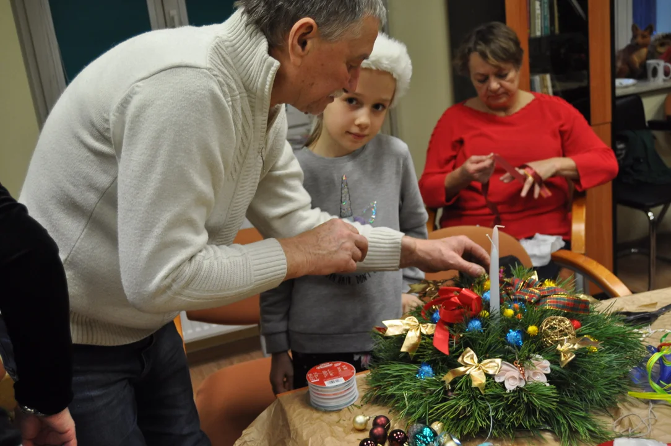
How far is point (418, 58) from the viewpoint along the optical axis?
3275 mm

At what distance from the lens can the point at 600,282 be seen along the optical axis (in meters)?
1.84

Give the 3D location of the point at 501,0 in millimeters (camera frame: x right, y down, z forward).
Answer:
(850, -1143, 2939)

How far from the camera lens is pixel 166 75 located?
32.7 inches

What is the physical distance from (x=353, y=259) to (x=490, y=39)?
1.56 m

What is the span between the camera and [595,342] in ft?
3.18

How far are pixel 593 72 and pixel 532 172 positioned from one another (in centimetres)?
112

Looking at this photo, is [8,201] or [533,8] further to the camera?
[533,8]

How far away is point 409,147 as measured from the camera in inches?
130

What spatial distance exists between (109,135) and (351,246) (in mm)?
459

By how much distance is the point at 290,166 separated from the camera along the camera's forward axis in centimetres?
128

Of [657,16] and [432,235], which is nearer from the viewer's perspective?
[432,235]

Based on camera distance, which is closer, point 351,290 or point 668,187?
point 351,290

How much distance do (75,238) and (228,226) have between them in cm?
28

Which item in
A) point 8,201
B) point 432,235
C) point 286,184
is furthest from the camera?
point 432,235

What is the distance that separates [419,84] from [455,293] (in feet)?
8.06

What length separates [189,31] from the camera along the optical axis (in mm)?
934

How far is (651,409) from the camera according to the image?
90cm

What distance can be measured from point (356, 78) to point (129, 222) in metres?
0.47

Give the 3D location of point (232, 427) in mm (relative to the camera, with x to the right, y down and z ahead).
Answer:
(-274, 541, 1520)

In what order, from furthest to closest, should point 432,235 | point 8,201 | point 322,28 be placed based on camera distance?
point 432,235 > point 322,28 > point 8,201

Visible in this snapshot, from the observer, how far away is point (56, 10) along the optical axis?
264 centimetres

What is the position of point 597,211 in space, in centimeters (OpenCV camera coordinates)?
(143, -6, 313)
